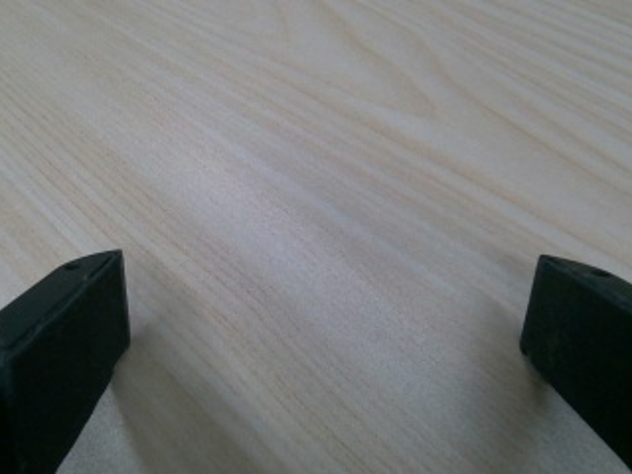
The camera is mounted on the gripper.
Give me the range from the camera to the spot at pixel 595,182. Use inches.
5.0in.
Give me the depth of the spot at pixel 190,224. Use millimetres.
112mm.
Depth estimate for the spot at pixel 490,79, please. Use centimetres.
14.4cm.
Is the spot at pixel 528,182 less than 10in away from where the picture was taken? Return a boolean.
True
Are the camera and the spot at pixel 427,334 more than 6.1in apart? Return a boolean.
False
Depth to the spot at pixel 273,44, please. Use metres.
0.145m.
